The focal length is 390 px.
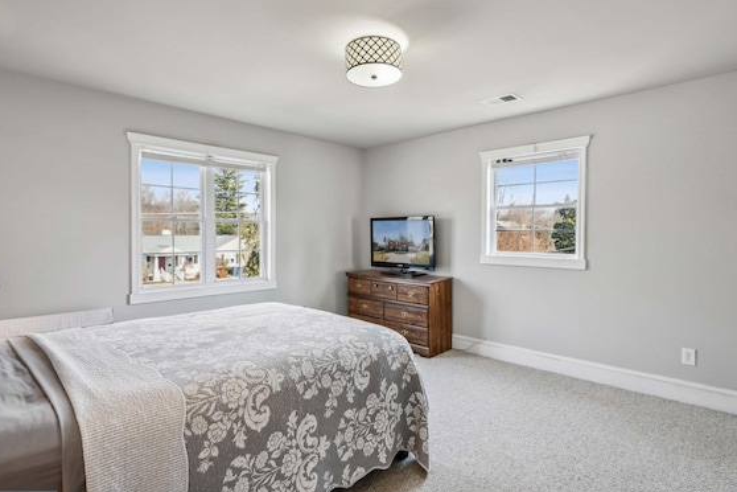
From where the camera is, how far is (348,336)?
7.10 ft

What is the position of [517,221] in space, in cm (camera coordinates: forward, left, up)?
(401, -156, 26)

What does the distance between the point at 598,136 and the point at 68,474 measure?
397 centimetres

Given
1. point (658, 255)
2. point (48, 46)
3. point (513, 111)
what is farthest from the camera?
point (513, 111)

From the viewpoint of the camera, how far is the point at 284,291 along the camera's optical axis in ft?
15.1

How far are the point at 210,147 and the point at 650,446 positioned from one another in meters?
4.30

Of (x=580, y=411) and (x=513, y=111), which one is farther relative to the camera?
(x=513, y=111)

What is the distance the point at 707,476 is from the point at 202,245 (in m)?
4.20

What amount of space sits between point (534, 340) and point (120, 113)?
4.29 m

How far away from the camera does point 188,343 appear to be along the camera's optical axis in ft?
6.86

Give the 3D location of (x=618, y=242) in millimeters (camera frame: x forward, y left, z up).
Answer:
(3252, -2158, 30)

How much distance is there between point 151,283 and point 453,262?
121 inches

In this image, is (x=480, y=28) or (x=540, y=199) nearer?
(x=480, y=28)

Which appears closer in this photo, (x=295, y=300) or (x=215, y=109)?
(x=215, y=109)

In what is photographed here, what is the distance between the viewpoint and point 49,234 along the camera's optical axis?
3.12 meters

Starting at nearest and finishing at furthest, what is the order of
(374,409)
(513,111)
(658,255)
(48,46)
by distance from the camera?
(374,409) < (48,46) < (658,255) < (513,111)

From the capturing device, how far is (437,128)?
4361 mm

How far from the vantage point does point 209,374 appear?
163 centimetres

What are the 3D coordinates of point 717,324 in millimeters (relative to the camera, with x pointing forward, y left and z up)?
(2792, -2609, -585)

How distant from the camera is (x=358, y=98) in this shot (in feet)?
11.2

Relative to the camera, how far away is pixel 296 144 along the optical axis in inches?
185

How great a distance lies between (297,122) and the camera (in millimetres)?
4169

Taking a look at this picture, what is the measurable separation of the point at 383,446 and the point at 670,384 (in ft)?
8.18
